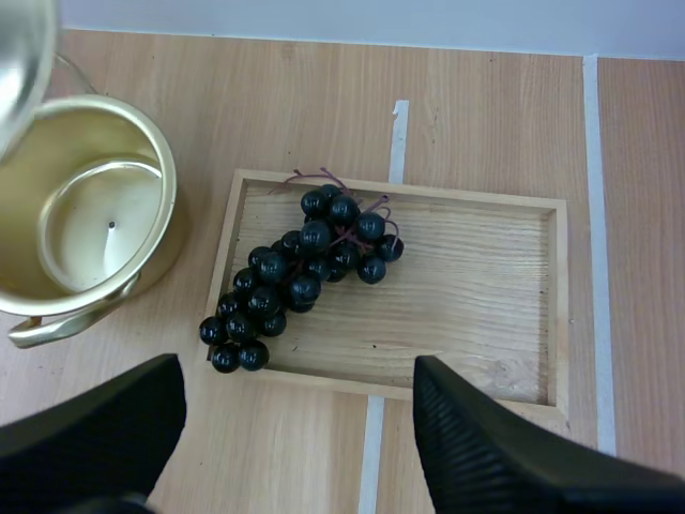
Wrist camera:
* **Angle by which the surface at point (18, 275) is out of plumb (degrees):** 8
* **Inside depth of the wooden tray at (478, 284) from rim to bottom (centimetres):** 1.6
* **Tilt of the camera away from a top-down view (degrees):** 15
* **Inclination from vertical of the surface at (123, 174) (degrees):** 87
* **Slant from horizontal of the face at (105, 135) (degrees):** 85
